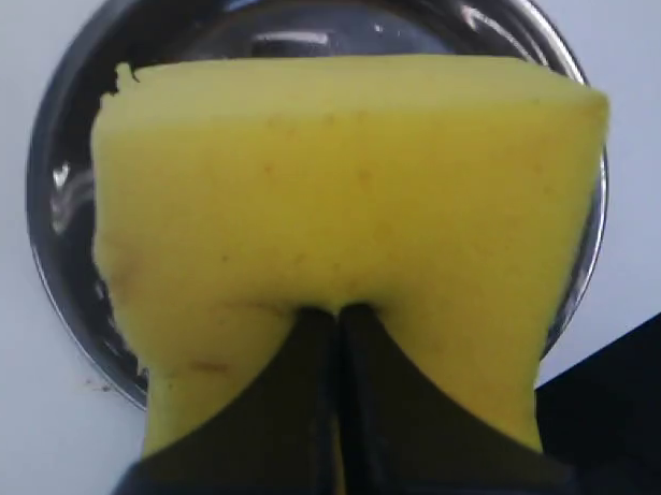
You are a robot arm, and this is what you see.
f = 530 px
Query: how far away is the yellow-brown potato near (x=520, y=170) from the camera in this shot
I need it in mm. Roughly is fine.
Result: not found
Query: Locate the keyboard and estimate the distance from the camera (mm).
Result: not in the image
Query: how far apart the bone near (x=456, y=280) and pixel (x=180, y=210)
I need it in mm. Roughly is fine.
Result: no bone in view
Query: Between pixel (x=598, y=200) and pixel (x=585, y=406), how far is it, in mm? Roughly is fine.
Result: 126
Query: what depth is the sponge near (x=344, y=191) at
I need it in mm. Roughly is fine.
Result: 114
